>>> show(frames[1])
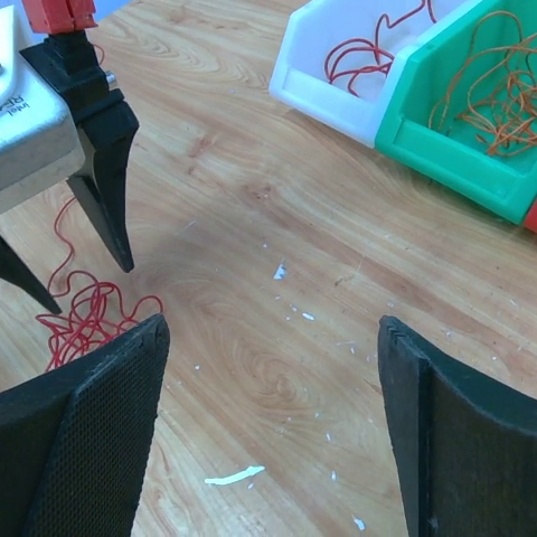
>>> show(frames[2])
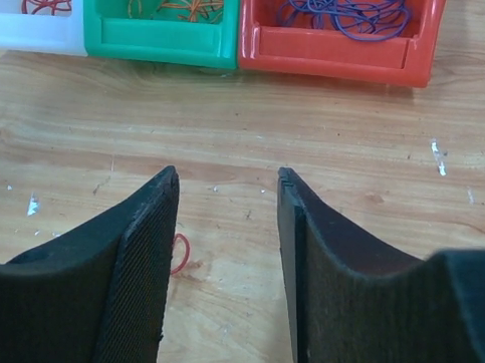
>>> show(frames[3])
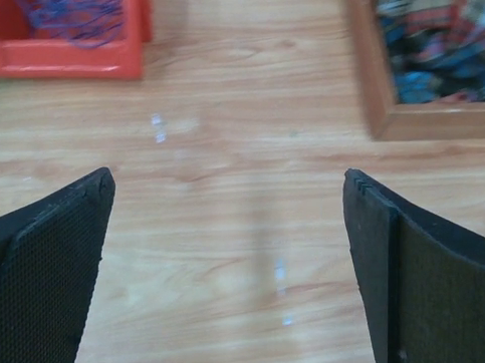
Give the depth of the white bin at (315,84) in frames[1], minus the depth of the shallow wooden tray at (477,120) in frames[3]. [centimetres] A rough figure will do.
8 cm.

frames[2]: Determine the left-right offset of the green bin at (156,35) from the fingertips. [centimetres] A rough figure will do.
6 cm left.

